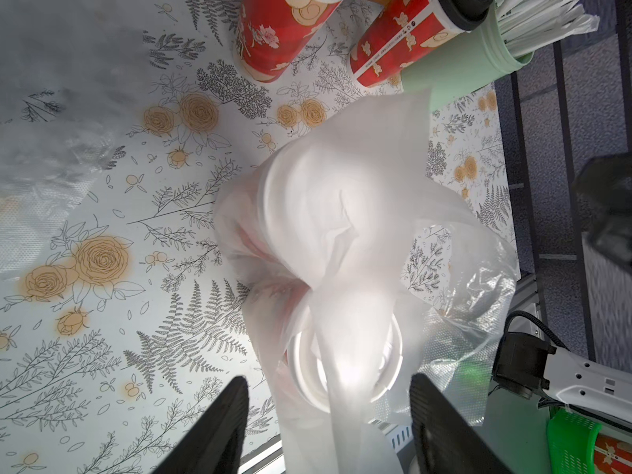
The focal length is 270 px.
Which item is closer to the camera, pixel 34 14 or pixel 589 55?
pixel 34 14

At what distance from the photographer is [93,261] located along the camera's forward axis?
10.18 inches

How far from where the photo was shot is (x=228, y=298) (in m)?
0.314

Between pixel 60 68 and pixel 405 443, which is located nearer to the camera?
pixel 60 68

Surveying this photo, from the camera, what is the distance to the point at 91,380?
0.256 meters

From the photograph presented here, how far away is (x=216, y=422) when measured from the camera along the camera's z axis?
73 mm

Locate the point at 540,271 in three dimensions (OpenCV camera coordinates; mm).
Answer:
(562, 80, 646)

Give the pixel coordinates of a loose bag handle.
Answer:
[352,369]

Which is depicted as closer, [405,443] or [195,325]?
[195,325]

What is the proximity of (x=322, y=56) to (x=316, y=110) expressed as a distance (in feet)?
0.246

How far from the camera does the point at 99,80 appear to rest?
26.3 cm

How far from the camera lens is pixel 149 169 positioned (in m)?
0.281

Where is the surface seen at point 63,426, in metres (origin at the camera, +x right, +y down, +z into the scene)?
(-0.226, 0.158, 0.247)

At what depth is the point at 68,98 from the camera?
252 millimetres

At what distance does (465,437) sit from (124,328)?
30.6cm

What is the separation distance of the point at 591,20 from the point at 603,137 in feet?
0.973

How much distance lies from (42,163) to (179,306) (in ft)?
0.555

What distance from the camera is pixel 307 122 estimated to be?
367 millimetres
